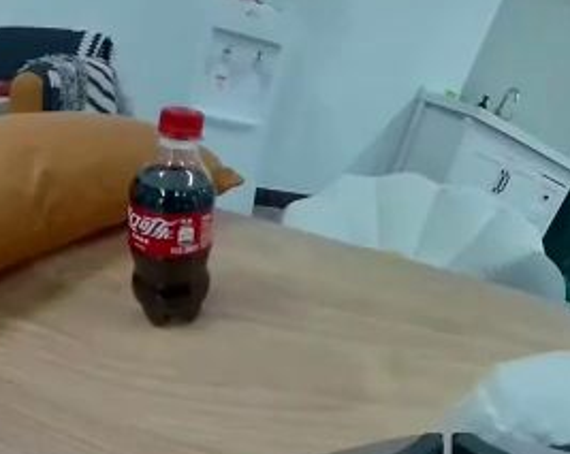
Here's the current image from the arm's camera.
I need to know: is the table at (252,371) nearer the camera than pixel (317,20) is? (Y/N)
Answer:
Y
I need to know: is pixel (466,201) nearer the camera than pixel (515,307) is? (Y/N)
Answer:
N
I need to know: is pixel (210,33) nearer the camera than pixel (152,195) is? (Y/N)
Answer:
N
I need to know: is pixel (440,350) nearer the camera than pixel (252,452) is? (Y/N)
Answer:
N
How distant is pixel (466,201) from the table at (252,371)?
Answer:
106.3 cm
